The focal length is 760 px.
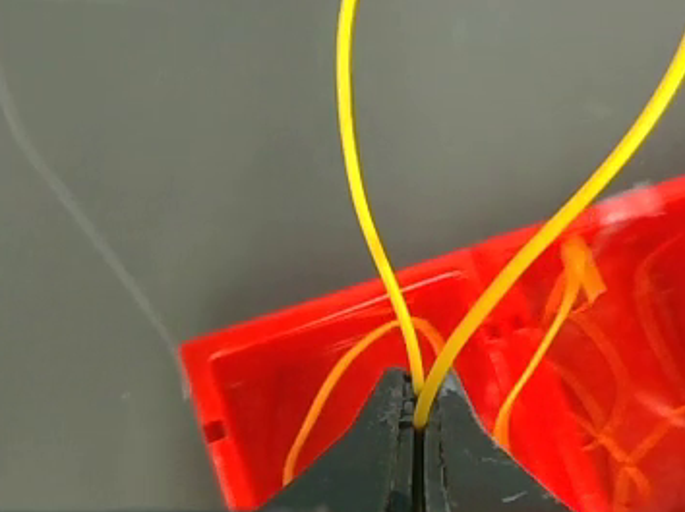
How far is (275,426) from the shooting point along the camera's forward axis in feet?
1.15

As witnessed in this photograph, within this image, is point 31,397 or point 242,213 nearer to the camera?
point 31,397

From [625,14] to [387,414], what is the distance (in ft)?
1.27

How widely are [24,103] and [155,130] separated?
0.07 metres

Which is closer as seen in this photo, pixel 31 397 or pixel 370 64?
pixel 31 397

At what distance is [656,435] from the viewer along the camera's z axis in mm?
356

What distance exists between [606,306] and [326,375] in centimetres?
14.6

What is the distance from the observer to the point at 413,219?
0.38 metres

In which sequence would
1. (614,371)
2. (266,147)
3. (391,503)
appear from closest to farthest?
(391,503), (614,371), (266,147)

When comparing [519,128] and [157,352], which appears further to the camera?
[519,128]

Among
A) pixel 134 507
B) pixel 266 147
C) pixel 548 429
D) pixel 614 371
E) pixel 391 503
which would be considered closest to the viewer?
pixel 391 503

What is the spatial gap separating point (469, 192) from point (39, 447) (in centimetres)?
23.7

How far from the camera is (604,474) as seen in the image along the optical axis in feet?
1.15

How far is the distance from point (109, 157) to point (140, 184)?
0.02 metres

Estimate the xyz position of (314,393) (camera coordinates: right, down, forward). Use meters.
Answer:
(-0.013, 0.065, 0.356)

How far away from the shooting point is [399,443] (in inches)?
3.97

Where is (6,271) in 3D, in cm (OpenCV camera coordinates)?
(-15.5, 0.8, 36.7)

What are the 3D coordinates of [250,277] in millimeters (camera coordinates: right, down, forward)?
(-44, 11, 372)

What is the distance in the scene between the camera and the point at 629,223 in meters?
0.31

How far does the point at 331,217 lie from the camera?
38.2 centimetres

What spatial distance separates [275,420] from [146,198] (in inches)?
4.96

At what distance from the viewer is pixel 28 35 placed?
15.82 inches

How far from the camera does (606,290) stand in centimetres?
37.5
